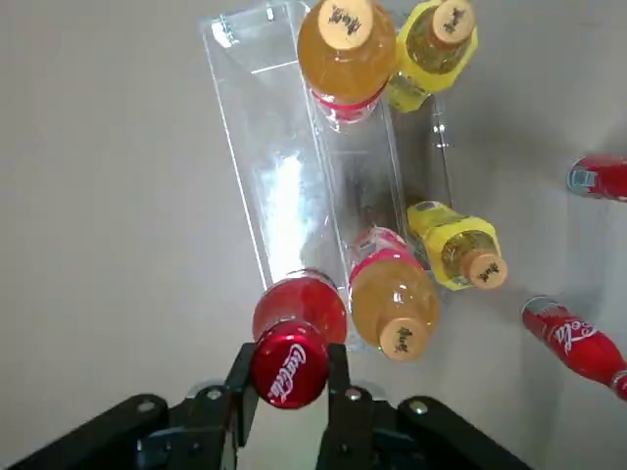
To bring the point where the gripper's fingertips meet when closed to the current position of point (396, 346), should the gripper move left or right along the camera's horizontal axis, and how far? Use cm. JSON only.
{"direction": "right", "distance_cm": 5.7}

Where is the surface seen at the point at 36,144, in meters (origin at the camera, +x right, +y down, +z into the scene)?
(-0.391, -0.135, 0.529)

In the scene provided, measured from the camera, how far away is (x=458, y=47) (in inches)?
10.68

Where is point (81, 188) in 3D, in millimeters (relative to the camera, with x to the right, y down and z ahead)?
(-332, -74, 536)

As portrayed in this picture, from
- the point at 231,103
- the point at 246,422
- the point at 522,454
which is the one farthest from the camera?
the point at 522,454

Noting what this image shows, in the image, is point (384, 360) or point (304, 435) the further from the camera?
point (304, 435)

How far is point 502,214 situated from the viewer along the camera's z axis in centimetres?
49.5

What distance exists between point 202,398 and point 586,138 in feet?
1.783

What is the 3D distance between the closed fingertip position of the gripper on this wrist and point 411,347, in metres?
0.098

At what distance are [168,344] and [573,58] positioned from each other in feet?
2.172

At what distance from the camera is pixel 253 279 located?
0.542 m

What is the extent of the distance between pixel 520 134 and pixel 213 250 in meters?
0.433

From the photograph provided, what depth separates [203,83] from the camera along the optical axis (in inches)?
19.41

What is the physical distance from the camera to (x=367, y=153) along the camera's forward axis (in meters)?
0.492

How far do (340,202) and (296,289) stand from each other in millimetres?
343

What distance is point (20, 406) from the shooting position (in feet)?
2.040

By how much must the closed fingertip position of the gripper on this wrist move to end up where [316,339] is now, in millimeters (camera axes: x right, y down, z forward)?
(9, -16, -24)

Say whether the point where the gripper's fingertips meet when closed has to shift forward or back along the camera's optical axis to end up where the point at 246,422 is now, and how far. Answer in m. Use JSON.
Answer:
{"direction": "back", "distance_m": 0.033}

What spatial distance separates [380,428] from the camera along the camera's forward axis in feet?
0.326

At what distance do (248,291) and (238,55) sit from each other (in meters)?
0.325

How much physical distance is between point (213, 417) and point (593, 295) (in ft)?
1.879

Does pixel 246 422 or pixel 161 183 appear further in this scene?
pixel 161 183

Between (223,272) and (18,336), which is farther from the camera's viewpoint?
(18,336)

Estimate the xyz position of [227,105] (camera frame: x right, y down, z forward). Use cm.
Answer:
(-7.5, -11.7, 32.7)

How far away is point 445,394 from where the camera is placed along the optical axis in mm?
554

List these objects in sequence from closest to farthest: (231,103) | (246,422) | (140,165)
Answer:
(246,422) → (231,103) → (140,165)

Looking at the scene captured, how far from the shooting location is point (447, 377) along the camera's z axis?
548mm
